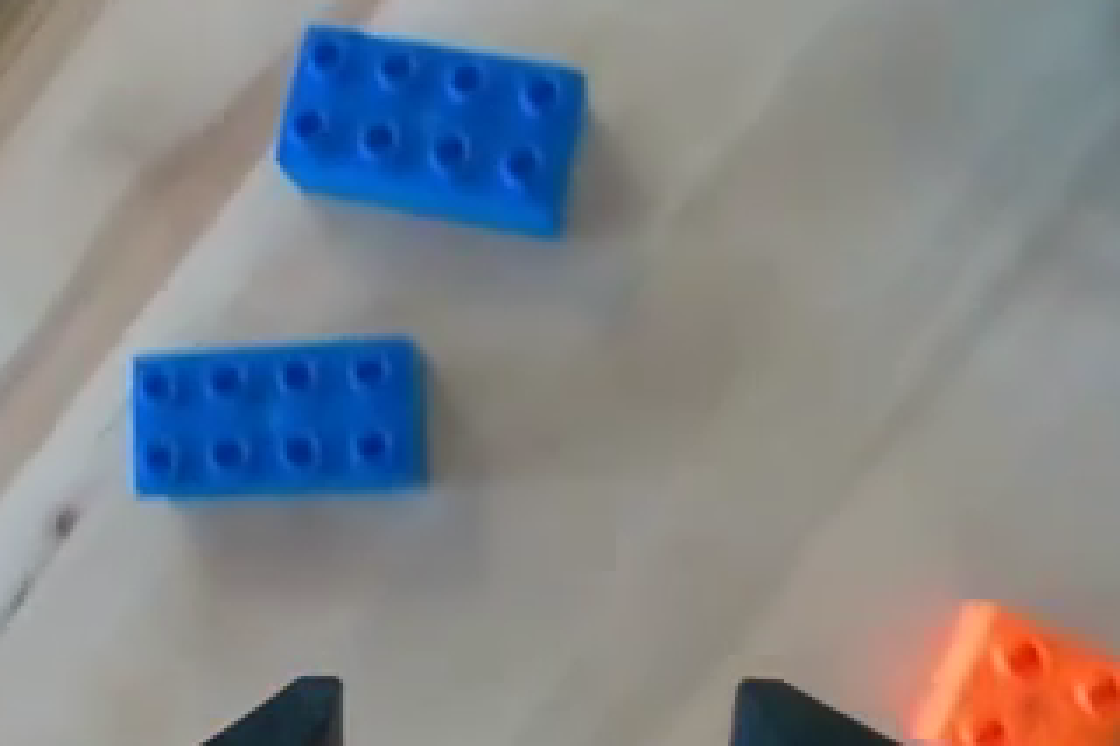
- Suppose someone exchanges the positions of the blue brick at (428, 127) and the orange block at (1027, 709); where would the blue brick at (428, 127) sit relative to the orange block at (1027, 709) in the photo, left or right?
1: right
2: left
- 1
- In the camera's view, should the gripper head right or left to get from the orange block at (1027, 709) to the blue brick at (428, 127)?
1: left
2: right
- 1
- With y measured downward from the top of the image, whose center has the higher y number, the blue brick at (428, 127) or the orange block at (1027, 709)?
1: the blue brick
2: the orange block
- 2
